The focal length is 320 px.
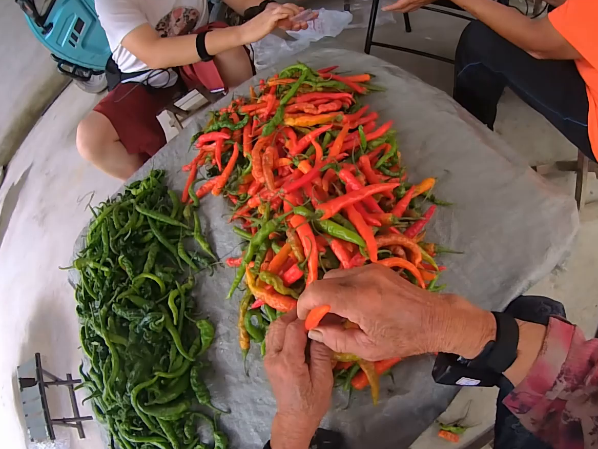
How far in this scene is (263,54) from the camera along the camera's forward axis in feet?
4.707

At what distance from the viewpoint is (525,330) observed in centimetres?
21.5

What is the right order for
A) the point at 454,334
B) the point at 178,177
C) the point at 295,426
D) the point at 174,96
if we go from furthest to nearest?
the point at 174,96, the point at 178,177, the point at 295,426, the point at 454,334

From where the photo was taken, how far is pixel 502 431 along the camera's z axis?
282 mm

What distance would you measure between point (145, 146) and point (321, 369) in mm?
877

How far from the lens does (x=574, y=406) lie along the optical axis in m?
0.167

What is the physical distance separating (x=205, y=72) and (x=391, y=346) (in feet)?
2.841

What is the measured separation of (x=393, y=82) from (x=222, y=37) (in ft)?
1.286

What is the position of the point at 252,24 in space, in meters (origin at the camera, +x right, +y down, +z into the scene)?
(-0.122, -0.439, 0.590)

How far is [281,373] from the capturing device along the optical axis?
27.4cm

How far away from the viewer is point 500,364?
0.685 feet

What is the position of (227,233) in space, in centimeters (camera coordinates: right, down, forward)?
(-12.4, 1.4, 53.3)

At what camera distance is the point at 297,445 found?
264 millimetres

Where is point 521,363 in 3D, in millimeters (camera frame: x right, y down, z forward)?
(192, 122, 206)

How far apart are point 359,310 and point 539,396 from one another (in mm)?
201

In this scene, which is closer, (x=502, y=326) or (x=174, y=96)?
(x=502, y=326)

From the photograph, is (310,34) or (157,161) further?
(310,34)

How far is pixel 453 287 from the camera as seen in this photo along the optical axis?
1.196 ft

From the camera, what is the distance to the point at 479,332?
0.219m

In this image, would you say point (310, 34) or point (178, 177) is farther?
point (310, 34)

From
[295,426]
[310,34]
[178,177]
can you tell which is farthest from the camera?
[310,34]

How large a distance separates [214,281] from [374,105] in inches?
17.24

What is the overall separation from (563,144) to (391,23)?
1.058 m
